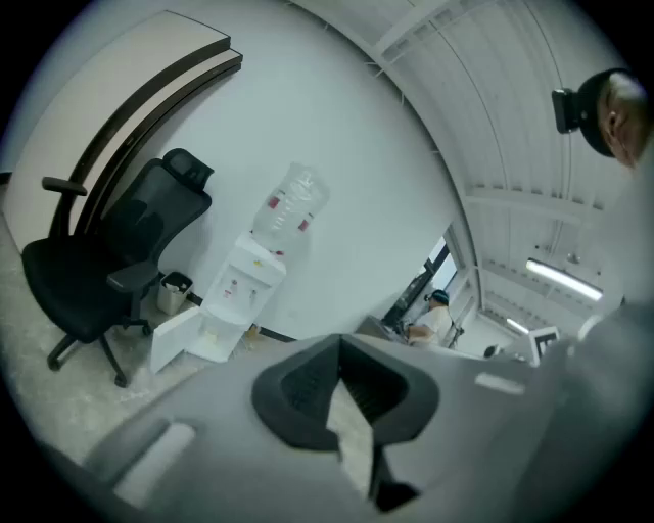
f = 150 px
Prompt: If you measured from the camera, would the point at 348,276 or the point at 460,253 be closer?
1: the point at 348,276 2: the point at 460,253
Response: 1

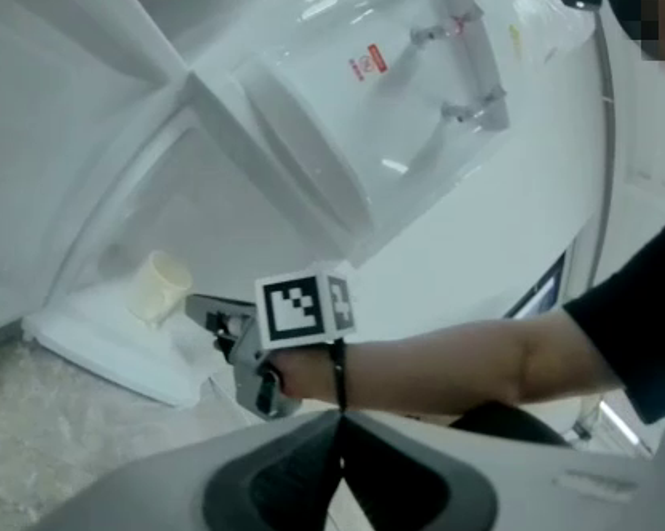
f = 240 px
Prompt: If you measured from the camera, would the point at 202,163 or the point at 435,272 be closer?
1: the point at 202,163 2: the point at 435,272
Response: 1

